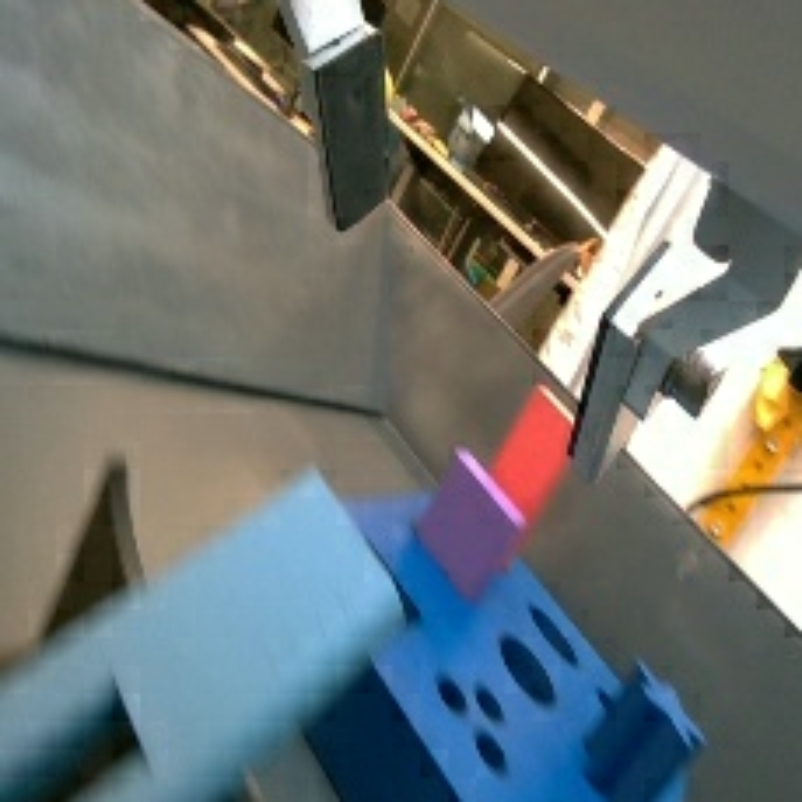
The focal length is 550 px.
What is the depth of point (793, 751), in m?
0.45
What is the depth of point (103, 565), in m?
0.18
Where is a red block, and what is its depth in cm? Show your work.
Pixel: (530, 460)
Edges: (505, 440), (561, 469)
Size in pixels = √((561 - 505)² + (469 - 440)²) = 63 px
Actual size ≈ 4.3 cm
Depth = focal length · actual size / size in pixels = 550 · 4.3 / 63 = 37.5 cm
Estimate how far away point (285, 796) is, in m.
0.23
